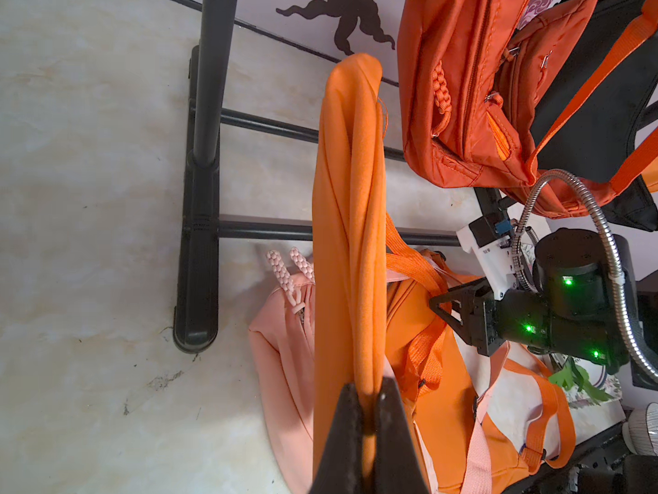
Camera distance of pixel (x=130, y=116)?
Around 39.3 cm
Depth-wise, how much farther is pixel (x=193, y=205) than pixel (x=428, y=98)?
Around 10.0 cm
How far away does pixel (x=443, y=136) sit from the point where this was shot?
Around 28.8 cm
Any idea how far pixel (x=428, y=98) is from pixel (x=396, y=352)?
Around 28.6 cm
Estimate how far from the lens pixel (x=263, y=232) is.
Around 37.6 cm
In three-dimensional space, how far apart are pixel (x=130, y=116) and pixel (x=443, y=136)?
Around 37.1 cm
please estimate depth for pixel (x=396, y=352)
Around 39.4 cm
